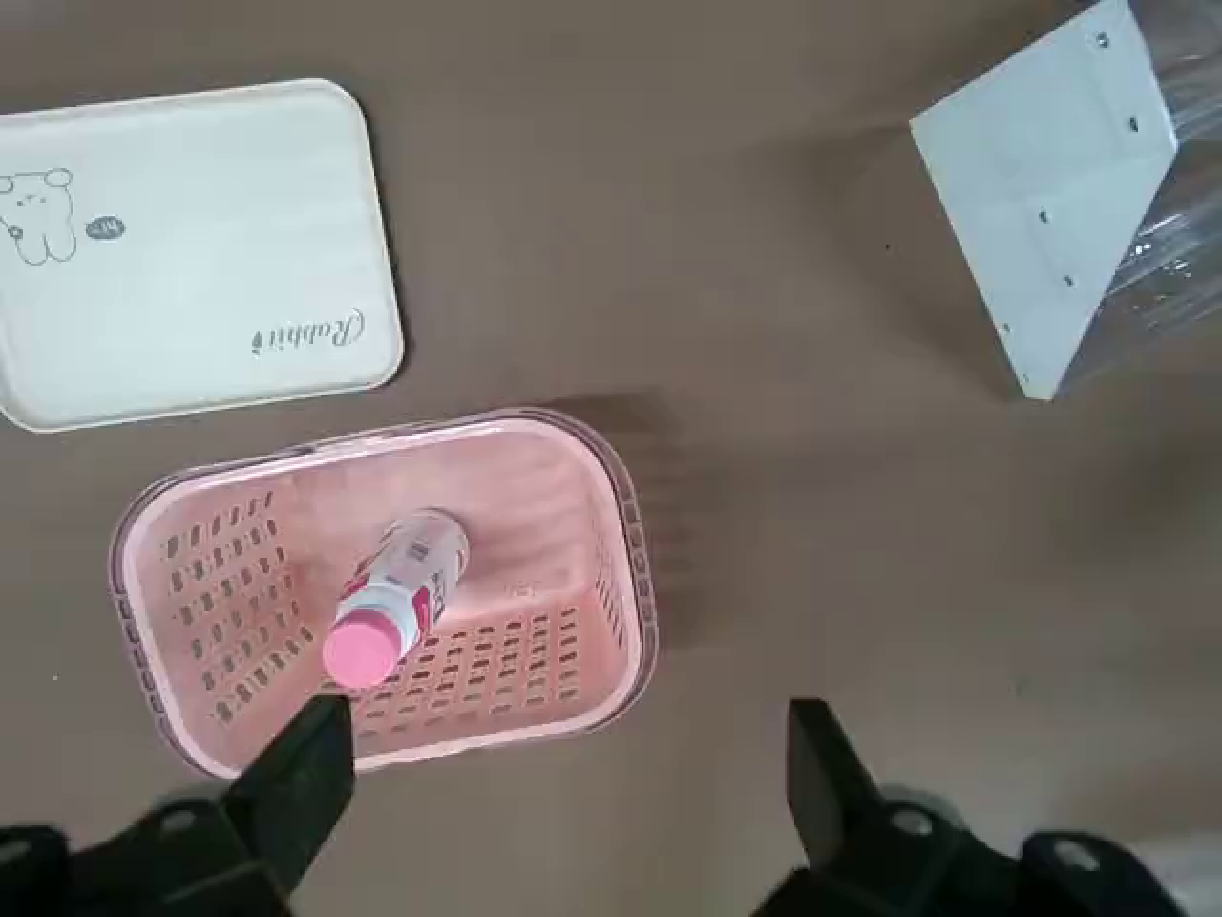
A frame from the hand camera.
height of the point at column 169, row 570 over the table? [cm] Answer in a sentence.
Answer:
Measured up from the table, the point at column 169, row 570 is at 14.5 cm.
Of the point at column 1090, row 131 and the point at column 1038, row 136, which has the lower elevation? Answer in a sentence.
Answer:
Of the point at column 1090, row 131 and the point at column 1038, row 136, the point at column 1038, row 136 is lower.
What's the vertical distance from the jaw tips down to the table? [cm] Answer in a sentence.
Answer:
The fingertips are 43.6 cm off the table.
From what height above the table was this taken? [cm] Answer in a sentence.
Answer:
The lens's height over the table is 58.1 cm.
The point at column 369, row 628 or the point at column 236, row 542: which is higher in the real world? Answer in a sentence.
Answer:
The one that's higher is the point at column 369, row 628.
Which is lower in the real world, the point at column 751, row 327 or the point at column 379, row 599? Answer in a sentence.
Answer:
The one that's lower is the point at column 751, row 327.
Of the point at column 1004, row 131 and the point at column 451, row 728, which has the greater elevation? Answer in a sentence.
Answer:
The one that's higher is the point at column 451, row 728.
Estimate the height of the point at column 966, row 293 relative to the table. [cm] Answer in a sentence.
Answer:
Measured up from the table, the point at column 966, row 293 is at 0.0 cm.
